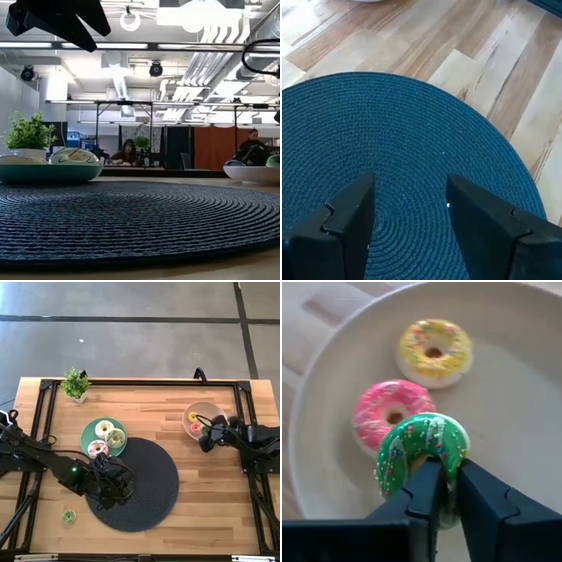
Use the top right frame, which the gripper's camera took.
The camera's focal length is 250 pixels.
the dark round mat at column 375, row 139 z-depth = 29.7cm
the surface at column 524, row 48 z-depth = 43.6cm
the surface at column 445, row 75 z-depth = 36.8cm
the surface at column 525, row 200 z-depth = 30.9cm
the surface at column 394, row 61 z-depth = 35.9cm
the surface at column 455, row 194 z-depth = 9.6cm
